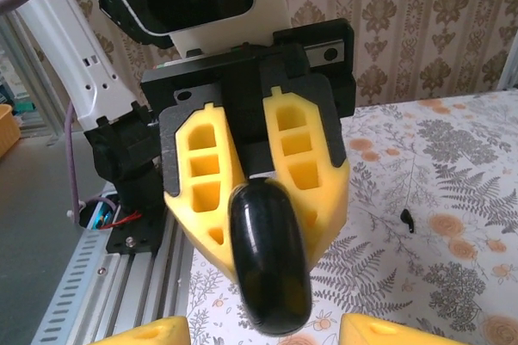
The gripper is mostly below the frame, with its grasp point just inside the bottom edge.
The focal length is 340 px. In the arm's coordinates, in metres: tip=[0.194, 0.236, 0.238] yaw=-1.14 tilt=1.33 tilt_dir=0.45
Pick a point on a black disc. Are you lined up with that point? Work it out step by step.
Black disc: at (269, 259)
Spot straight below the gripper: (264, 330)
Gap right in the picture ~ 0.002 m
Gap up in the picture ~ 0.009 m
Picture right, in the arm's axes = (cos(yaw), sin(yaw)) = (cos(-1.14), sin(-1.14)) = (0.418, -0.909)
Picture up, in the arm's axes = (-sin(yaw), cos(yaw)) = (0.909, 0.418)
Move = gap right * picture right + gap up * picture up = 0.002 * (0.418, -0.909) + 0.009 * (0.909, 0.418) = (0.009, 0.002) m
Target = tip + move = (0.194, 0.236) + (0.009, 0.002) = (0.203, 0.238) m
Distance to move = sqrt(0.009**2 + 0.002**2) = 0.009 m
Lined up (within 0.02 m)? 0.009 < 0.02, so yes
